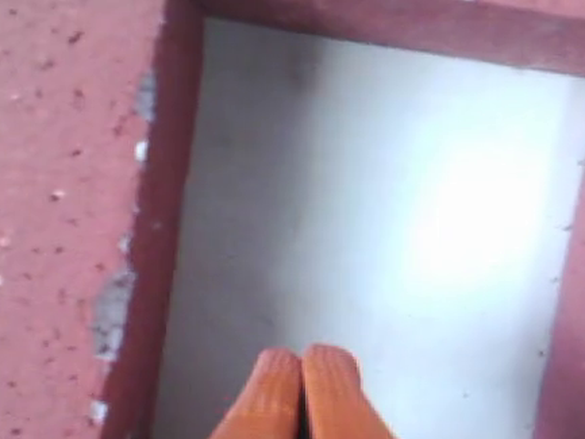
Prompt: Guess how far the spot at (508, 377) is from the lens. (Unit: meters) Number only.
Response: 0.173

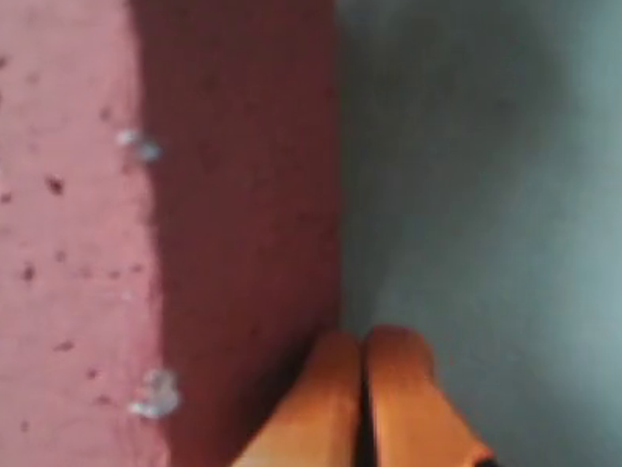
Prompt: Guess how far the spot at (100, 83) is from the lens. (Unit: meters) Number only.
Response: 0.077

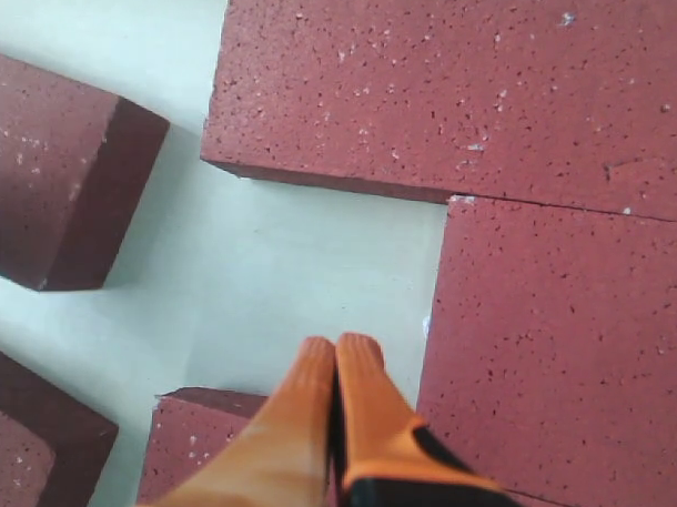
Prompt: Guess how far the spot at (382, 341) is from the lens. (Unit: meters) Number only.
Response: 0.298

